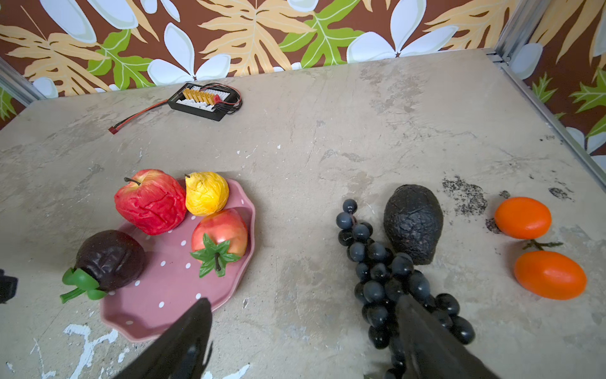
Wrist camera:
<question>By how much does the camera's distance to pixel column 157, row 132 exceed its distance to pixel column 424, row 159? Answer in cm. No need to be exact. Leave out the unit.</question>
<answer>11</answer>
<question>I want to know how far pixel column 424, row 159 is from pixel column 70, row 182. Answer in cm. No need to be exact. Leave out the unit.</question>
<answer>60</answer>
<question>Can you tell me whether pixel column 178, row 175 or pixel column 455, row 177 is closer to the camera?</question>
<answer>pixel column 455, row 177</answer>
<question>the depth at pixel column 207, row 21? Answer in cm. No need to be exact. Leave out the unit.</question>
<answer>45</answer>
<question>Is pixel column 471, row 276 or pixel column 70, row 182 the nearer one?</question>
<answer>pixel column 471, row 276</answer>
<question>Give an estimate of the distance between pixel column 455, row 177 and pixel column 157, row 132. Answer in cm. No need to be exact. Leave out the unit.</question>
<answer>53</answer>
